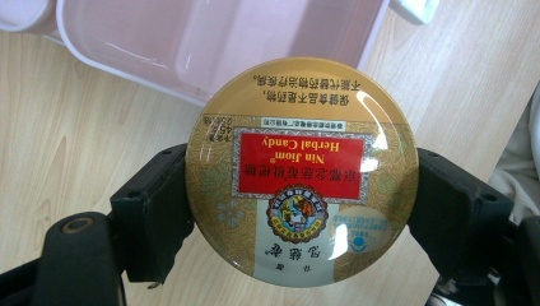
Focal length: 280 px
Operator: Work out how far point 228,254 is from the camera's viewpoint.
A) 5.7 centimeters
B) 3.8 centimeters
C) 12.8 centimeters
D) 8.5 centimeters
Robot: D
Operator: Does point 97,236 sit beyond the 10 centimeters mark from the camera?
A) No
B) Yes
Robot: A
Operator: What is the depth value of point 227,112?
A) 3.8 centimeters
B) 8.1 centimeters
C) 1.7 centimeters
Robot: B
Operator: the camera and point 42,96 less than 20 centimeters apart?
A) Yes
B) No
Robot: B
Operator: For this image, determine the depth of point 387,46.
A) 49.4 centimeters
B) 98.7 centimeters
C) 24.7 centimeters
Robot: C
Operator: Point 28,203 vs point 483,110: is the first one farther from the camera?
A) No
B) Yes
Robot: B
